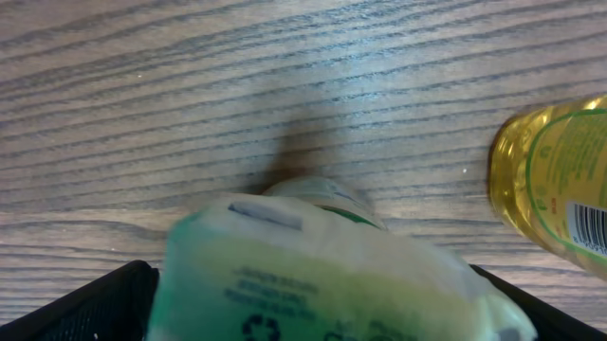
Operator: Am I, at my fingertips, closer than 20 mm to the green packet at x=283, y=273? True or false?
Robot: false
